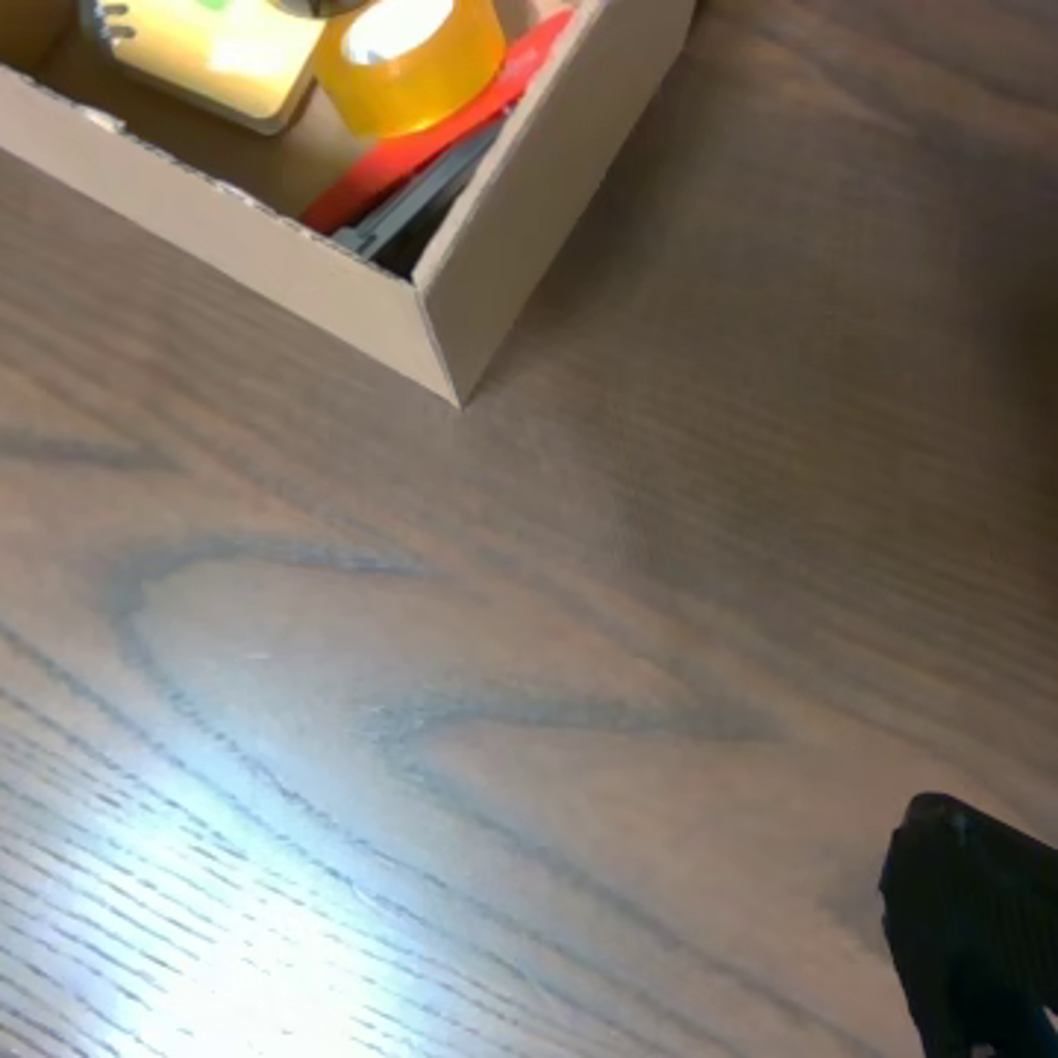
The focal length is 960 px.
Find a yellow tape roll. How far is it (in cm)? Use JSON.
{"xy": [412, 48], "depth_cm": 25.7}
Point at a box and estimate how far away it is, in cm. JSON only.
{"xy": [66, 130], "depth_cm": 22.3}
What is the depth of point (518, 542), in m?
0.28
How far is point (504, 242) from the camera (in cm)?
22.9
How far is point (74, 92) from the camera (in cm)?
31.6
